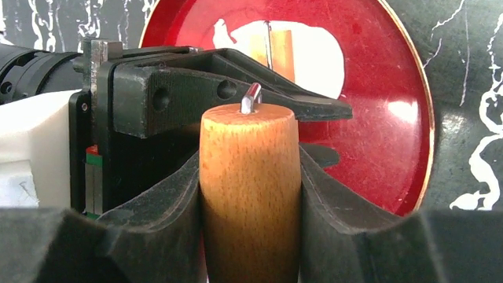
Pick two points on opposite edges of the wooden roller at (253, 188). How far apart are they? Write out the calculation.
Real size ~ 2.9 cm
Edges: (200, 188), (300, 188)
Apparent size = 300 - 200 = 100 px
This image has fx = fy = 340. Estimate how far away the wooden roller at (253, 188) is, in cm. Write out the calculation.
Depth = focal length * real size / apparent size = 340 * 2.9 / 100 = 9.9 cm
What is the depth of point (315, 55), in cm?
28.0
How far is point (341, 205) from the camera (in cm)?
8.2
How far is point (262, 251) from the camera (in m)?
0.093
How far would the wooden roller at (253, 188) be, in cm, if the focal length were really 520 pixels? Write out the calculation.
Depth = focal length * real size / apparent size = 520 * 2.9 / 100 = 15.1 cm
